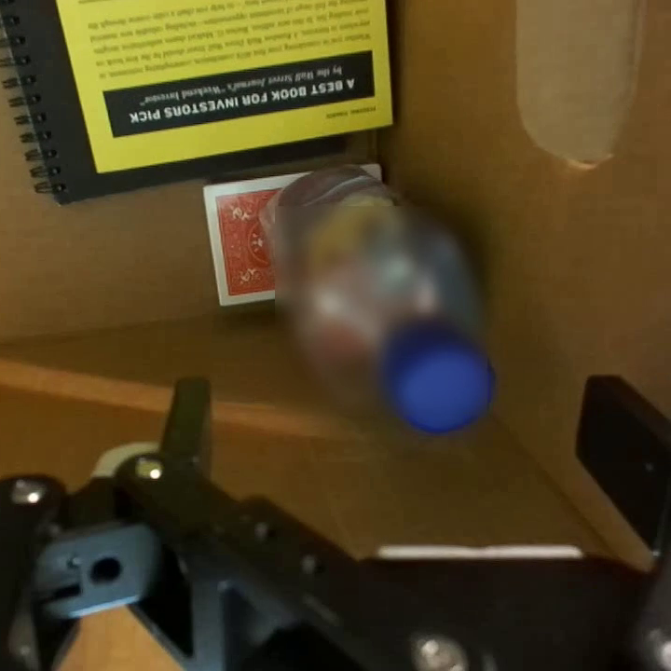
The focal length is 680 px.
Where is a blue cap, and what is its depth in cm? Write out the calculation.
Location: (439, 380)
Endpoints: (388, 348), (482, 413)
Apparent size = √((482 − 388)² + (413 − 348)²) = 114 px
Physical size ≈ 3.2 cm
Depth = focal length × physical size / apparent size = 680 × 3.2 / 114 = 19.1 cm
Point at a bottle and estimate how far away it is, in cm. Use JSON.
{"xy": [376, 289], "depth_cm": 22.7}
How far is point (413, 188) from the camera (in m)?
0.30
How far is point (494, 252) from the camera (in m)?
0.23
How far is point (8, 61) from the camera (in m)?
0.30
